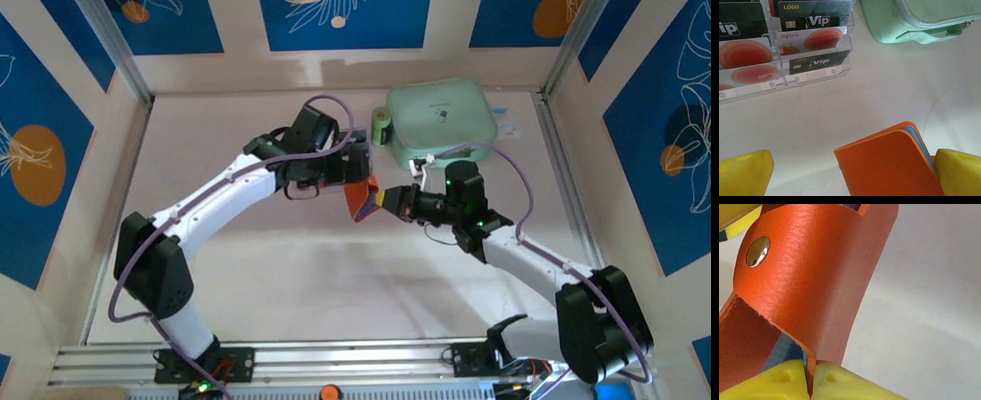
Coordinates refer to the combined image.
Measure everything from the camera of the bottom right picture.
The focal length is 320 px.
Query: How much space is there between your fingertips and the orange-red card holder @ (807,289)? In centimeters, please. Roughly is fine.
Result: 3 cm.
